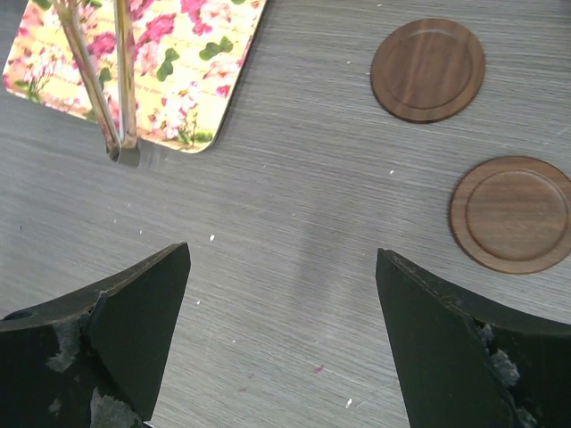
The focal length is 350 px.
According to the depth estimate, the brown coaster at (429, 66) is 11.3 inches from the camera.
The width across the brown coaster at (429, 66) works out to 3.5 inches.
